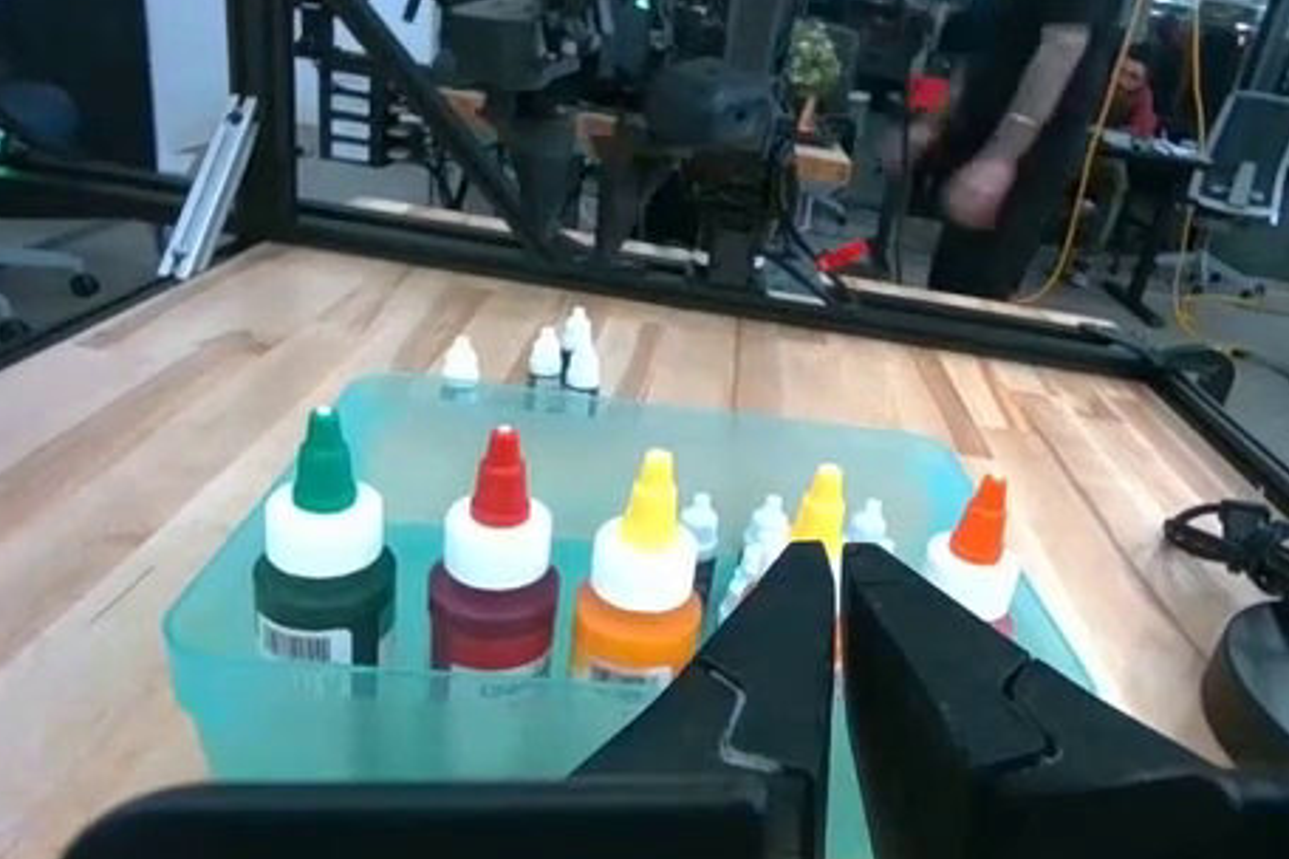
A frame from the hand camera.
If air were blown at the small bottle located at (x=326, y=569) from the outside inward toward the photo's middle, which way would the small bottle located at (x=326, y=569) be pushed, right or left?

right

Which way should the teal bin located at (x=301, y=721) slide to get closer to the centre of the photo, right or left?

right

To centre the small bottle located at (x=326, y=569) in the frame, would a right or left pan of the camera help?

left

